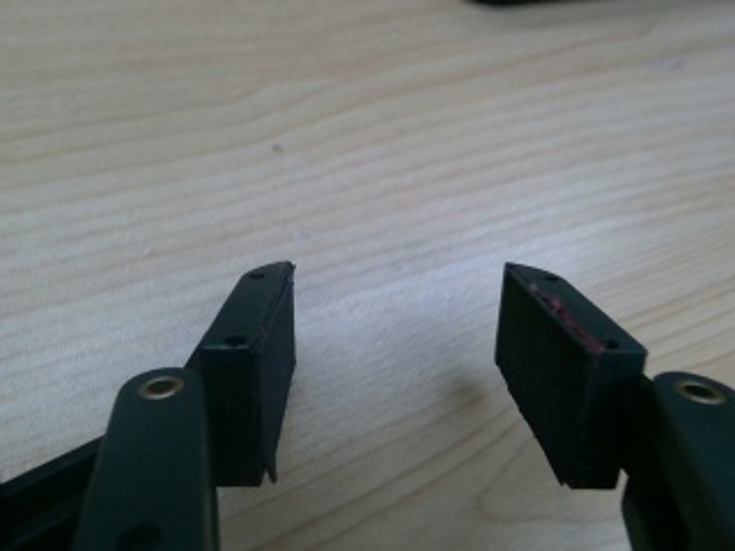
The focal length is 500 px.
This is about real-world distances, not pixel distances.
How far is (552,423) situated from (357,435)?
41 millimetres

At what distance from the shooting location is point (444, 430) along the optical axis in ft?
0.353

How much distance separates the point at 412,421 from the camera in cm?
10.8

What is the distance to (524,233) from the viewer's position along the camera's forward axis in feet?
0.453

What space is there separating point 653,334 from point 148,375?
0.389ft

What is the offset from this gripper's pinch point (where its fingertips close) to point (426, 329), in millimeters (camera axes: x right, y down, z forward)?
(8, 5, 5)

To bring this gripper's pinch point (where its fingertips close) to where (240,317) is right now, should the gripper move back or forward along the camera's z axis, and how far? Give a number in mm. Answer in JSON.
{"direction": "back", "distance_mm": 37}

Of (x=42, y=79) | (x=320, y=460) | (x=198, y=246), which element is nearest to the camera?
(x=320, y=460)

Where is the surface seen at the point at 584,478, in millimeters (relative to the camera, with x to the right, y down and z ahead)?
(32, 30, 75)

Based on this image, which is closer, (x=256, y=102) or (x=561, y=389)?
(x=561, y=389)

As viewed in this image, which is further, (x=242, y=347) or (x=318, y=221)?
(x=318, y=221)

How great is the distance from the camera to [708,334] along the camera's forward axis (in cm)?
12.9

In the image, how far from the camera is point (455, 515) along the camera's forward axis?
0.327 ft

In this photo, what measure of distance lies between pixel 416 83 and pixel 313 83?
34 mm

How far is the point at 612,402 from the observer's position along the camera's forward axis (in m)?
0.071

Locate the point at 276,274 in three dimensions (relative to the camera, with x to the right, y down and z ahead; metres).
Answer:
(-0.017, 0.000, 0.091)

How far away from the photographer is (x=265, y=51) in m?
0.163

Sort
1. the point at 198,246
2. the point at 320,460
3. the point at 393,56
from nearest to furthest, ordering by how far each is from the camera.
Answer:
the point at 320,460 → the point at 198,246 → the point at 393,56

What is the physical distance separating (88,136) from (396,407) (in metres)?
0.111

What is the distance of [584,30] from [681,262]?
104mm

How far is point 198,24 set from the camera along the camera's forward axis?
166mm

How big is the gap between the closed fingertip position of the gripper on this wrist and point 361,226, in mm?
28

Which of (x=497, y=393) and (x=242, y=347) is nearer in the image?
(x=242, y=347)

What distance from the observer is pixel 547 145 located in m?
0.157

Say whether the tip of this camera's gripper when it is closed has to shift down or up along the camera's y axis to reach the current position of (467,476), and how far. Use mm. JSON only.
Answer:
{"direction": "down", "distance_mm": 34}

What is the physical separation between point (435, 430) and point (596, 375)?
4.5cm

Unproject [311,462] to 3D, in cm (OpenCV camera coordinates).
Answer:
(-1.2, 3.8, 10.1)
